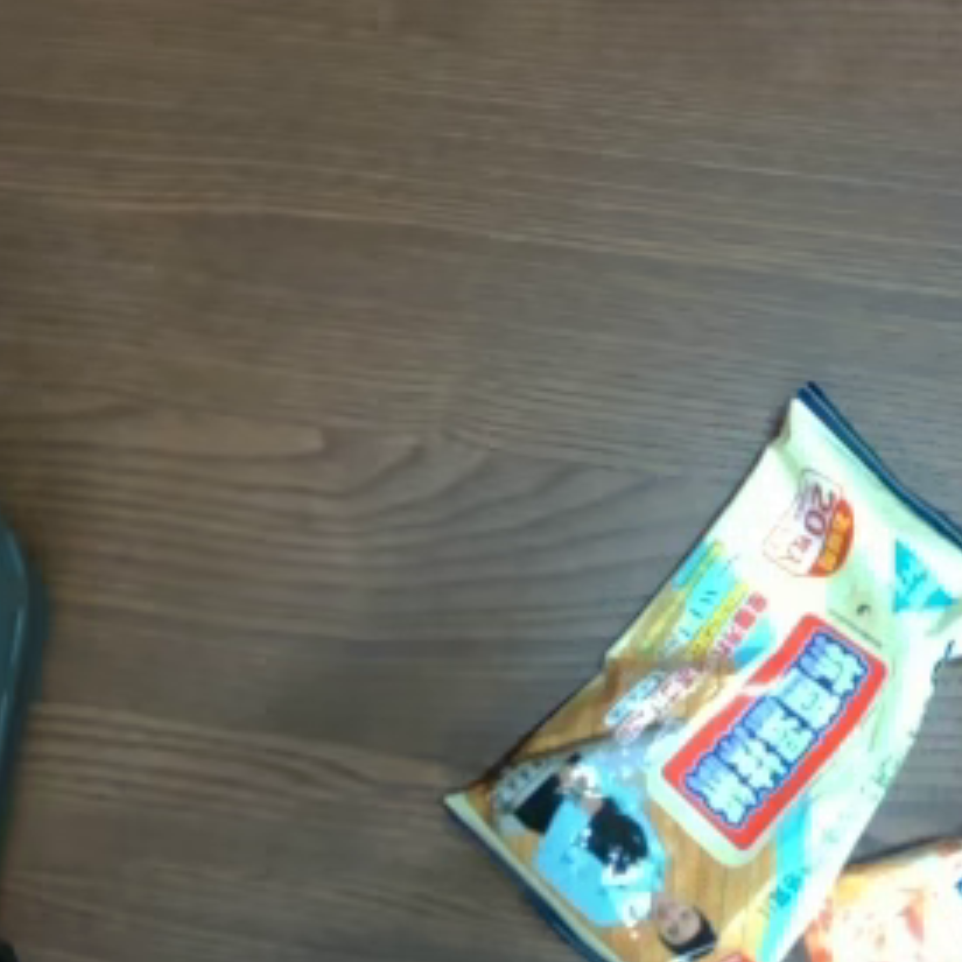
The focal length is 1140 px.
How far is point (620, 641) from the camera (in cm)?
44.7
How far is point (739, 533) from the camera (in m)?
0.441
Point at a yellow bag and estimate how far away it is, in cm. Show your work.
Position in the image: (676, 809)
Endpoints: (575, 942), (942, 520)
Span in the image = √((942 - 575)² + (942 - 520)²) = 559 px
True span ≈ 20.3 cm
Distance = focal length · true span / span in the image = 1140 · 20.3 / 559 = 41.4 cm
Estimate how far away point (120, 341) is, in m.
0.459
